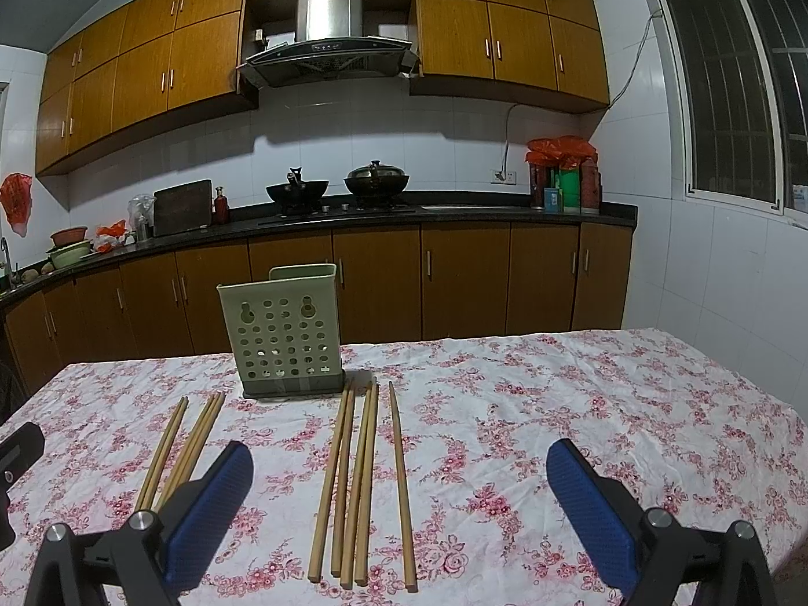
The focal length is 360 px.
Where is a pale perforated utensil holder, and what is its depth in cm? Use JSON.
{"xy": [282, 322], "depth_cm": 38.1}
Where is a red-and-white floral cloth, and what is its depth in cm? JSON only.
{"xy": [511, 605], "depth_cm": 17.6}
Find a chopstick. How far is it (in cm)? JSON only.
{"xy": [314, 573], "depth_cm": 20.3}
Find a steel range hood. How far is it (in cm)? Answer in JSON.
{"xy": [331, 47], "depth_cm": 121.0}
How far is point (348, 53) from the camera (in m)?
1.25
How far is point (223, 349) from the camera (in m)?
1.61
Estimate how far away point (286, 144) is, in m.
1.76
